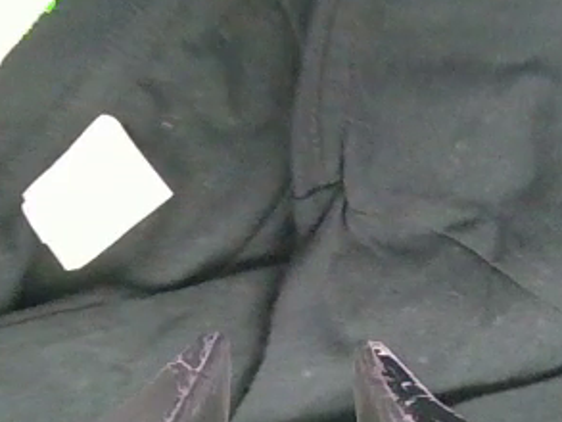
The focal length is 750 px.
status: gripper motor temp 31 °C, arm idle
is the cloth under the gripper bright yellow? No, the cloth is a dark grey or near-black color.
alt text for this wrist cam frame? A gripper hovers over wrinkled dark fabric with a small white piece lying on it.
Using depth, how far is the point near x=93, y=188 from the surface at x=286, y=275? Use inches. 2.3 inches.
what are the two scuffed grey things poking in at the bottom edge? the gripper's fingertips
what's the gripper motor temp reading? 31 °C
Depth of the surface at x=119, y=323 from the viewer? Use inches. 8.5 inches.
